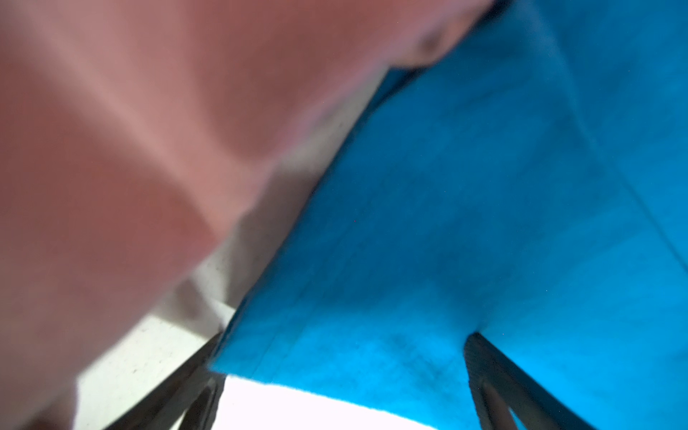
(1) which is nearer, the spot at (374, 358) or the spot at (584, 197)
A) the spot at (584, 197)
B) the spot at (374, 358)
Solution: A
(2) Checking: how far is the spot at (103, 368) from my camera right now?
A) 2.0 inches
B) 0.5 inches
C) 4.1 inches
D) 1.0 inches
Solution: C
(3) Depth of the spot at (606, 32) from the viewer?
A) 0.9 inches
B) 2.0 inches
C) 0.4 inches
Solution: B
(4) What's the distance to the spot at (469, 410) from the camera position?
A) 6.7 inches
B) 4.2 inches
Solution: B
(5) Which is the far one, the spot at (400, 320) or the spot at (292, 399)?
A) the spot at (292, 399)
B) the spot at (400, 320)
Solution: A
